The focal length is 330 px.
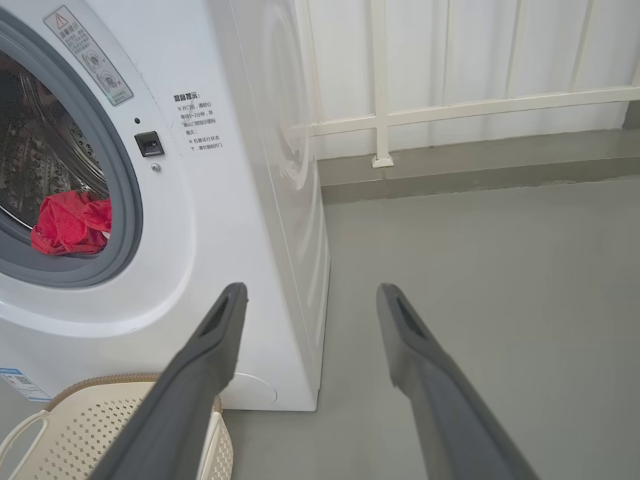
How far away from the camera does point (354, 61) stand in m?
0.99

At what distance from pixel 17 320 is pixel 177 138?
0.42 m

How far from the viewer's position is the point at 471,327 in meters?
0.62

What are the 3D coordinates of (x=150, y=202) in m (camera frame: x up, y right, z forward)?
(0.040, -0.180, 0.334)

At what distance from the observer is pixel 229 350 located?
0.273 ft

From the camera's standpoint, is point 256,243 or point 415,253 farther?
point 415,253

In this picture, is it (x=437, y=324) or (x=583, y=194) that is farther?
(x=583, y=194)

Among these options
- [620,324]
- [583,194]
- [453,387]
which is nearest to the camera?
[453,387]

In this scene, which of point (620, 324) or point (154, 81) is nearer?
point (154, 81)

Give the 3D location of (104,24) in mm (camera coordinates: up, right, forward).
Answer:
(167, -167, 237)

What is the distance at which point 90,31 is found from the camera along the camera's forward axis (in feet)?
0.80

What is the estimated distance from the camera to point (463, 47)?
97.6 cm

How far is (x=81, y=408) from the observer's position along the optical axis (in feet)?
1.55

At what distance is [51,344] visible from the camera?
18.27 inches

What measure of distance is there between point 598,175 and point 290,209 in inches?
39.89

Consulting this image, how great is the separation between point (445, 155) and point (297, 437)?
3.151 feet

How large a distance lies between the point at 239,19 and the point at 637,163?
115.5 cm

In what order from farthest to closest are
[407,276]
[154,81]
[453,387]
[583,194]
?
[583,194] > [407,276] > [154,81] > [453,387]

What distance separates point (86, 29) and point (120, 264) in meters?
0.25

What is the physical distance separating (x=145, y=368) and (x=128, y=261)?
19.4cm

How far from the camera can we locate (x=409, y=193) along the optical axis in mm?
1045

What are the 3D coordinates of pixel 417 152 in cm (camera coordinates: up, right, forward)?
(30.6, 33.8, 116.5)

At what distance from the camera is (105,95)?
0.898 ft
